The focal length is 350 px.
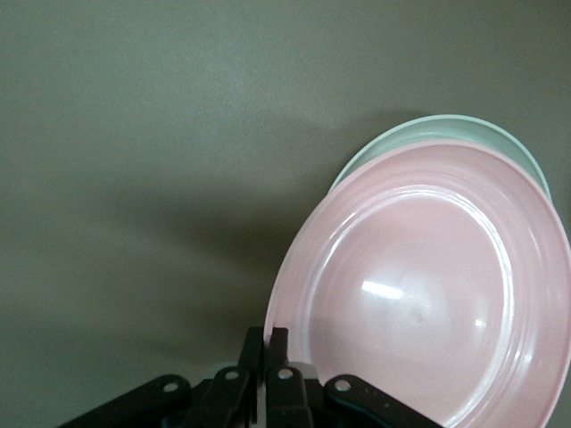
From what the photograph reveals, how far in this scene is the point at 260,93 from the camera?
245 mm

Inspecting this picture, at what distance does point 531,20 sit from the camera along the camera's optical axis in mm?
264

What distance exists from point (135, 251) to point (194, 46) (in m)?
0.151

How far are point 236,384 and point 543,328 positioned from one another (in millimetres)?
160

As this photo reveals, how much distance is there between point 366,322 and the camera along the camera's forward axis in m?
0.177

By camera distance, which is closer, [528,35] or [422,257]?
[422,257]

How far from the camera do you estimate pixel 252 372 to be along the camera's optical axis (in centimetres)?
12.8

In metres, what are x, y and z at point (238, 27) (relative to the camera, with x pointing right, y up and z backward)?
(-0.034, 0.131, -0.235)

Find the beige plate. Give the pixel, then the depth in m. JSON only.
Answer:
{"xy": [437, 129], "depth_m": 0.208}

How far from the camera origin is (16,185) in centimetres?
23.4

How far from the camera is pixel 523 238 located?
0.171 metres

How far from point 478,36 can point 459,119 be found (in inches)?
3.90

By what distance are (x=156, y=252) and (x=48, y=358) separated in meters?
0.116

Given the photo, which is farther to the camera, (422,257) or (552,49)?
(552,49)

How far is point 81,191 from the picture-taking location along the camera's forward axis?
0.240 meters

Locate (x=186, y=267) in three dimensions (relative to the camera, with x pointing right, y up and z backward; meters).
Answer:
(-0.077, -0.037, -0.261)

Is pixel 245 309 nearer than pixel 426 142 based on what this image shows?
No

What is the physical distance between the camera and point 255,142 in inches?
9.89

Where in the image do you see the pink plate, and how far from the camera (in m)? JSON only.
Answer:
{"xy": [429, 294], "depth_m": 0.182}
